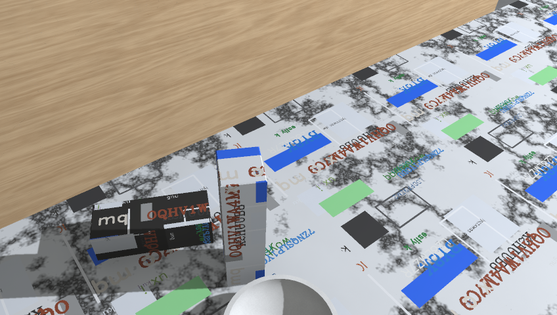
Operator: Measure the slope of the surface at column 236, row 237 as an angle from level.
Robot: 90°
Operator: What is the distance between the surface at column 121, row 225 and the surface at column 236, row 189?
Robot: 14.7 centimeters
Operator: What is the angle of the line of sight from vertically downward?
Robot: 47°
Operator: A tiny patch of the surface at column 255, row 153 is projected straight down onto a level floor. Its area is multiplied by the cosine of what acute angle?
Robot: 0°
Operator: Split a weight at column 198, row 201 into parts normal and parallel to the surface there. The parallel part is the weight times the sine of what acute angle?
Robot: 0°
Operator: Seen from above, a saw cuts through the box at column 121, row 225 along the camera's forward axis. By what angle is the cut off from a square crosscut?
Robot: 12°
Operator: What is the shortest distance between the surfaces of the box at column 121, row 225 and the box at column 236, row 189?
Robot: 1.4 centimeters
